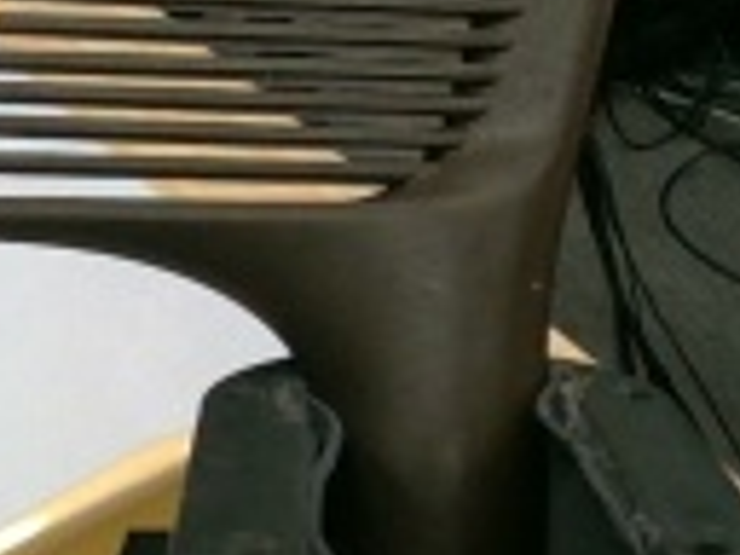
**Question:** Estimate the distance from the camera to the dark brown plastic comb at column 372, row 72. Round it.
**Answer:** 4 in

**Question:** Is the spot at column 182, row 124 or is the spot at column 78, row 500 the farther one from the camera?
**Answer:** the spot at column 78, row 500

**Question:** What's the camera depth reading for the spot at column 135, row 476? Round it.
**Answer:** 8 in

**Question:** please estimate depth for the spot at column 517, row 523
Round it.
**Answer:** 4 in

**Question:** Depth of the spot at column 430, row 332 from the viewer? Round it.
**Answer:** 4 in

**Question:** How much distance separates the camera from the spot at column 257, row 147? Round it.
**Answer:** 4 in

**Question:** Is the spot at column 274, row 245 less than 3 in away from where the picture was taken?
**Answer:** no

